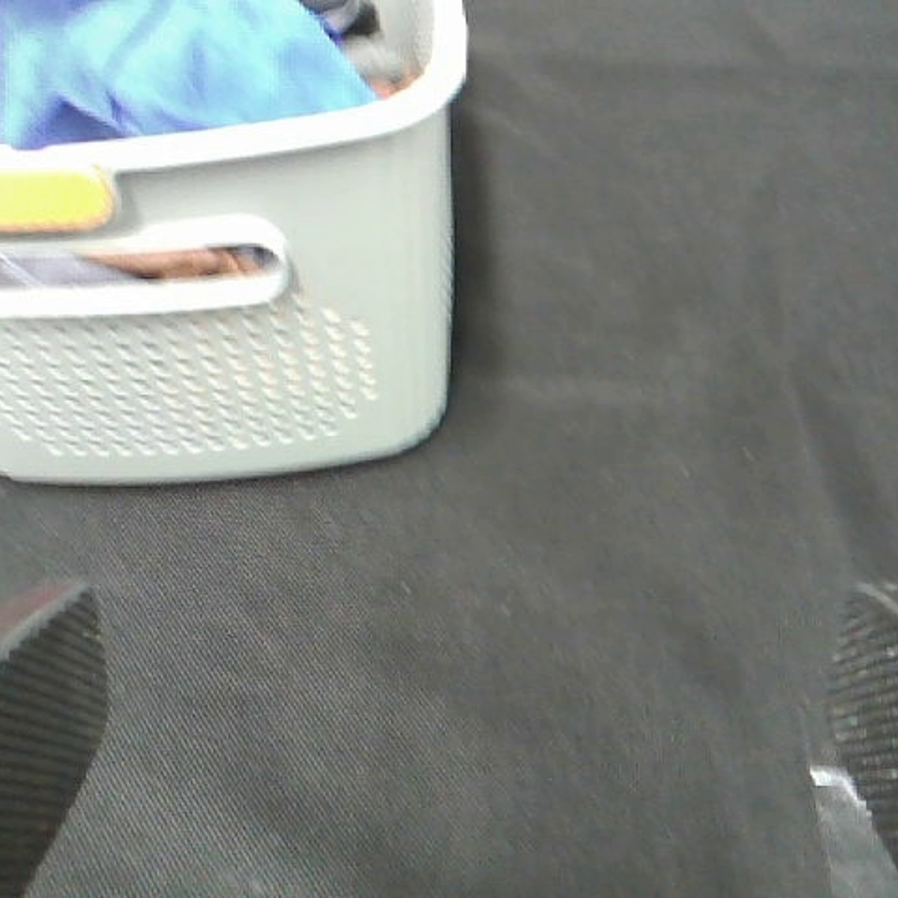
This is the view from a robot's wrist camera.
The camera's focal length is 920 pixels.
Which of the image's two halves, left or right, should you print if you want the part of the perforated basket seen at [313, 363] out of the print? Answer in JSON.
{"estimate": "right"}

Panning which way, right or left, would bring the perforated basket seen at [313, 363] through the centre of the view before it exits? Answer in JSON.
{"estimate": "left"}

